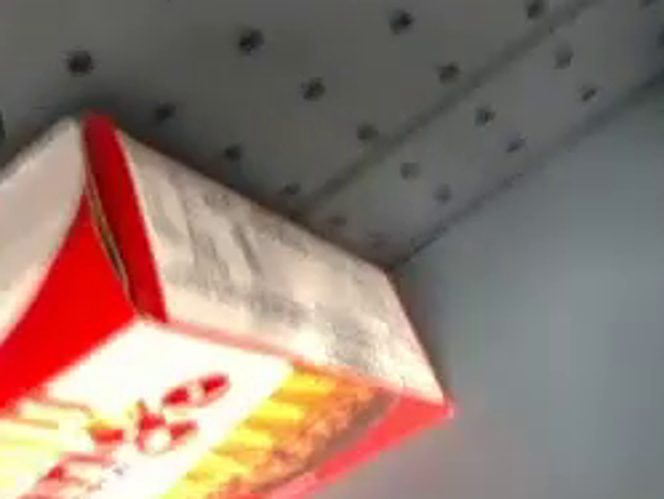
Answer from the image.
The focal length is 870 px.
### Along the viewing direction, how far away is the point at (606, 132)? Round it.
0.25 m

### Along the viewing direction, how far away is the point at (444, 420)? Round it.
0.25 m

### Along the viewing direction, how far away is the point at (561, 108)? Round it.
0.24 m

